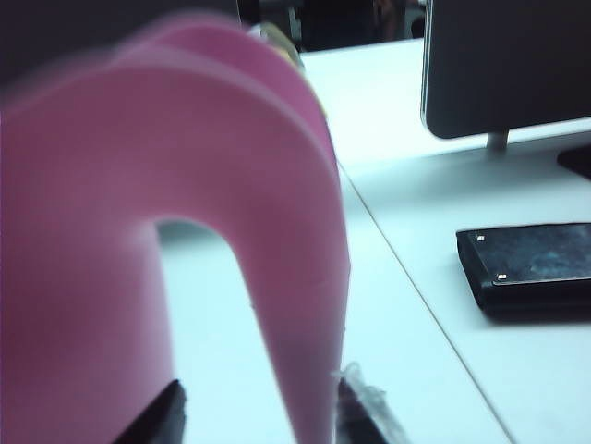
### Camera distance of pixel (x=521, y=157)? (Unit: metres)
0.513

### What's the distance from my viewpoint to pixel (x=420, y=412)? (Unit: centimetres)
24.3

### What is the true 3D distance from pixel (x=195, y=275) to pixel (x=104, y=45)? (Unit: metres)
0.239

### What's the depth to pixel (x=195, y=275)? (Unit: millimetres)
377

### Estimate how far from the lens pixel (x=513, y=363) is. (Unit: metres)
0.264

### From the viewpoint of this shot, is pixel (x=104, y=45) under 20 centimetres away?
no

